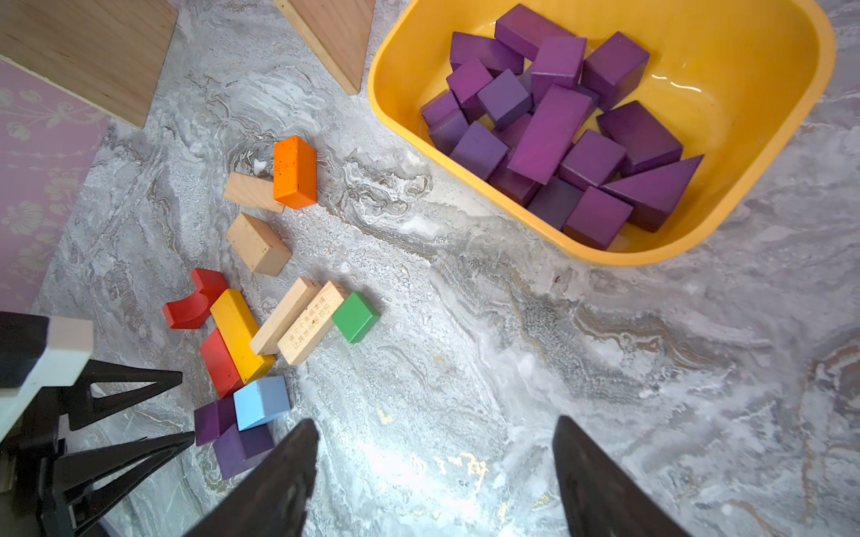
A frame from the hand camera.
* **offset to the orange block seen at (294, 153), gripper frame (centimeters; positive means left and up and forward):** (+14, +4, +25)
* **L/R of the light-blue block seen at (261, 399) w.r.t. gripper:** left
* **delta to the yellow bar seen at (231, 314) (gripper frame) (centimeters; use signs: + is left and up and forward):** (+20, -9, +19)
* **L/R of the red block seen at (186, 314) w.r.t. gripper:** left
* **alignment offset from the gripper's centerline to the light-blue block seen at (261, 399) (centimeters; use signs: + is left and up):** (+14, -12)
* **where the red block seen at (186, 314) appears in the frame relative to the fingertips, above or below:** above
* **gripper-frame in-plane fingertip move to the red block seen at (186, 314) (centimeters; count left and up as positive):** (+26, -10)
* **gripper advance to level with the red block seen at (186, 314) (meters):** 0.20
